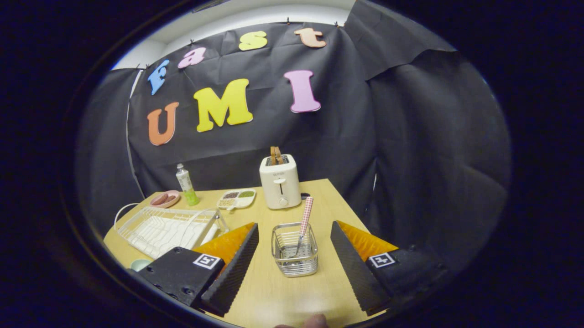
Operator: Along the viewing direction, how far away is the spot at pixel column 327, row 248? (in millimetres) Tell me briefly.
Robot: Looks like 282 millimeters.
Operator: Depth to the spot at pixel column 392, row 176, please. (in millimetres) Tell me briefly.
Robot: Roughly 667 millimeters.
Operator: how far away is the spot at pixel column 392, row 176 from the spot at pixel column 327, row 248
(in millimetres) Tell me briefly.
Robot: Just about 607 millimeters.
Operator: Which one is deeper in the image, the spot at pixel column 394, row 94 or the spot at pixel column 407, row 97? Tell me briefly.
Robot: It's the spot at pixel column 394, row 94.
Operator: Which one is less deep in the scene, the spot at pixel column 253, row 177 or the spot at pixel column 261, row 257? Tell me briefly.
Robot: It looks like the spot at pixel column 261, row 257 is nearer.
Operator: Looking at this photo, what's the depth of the spot at pixel column 173, row 171? (in millimetres) Tell me briefly.
Robot: Depth: 722 millimeters.
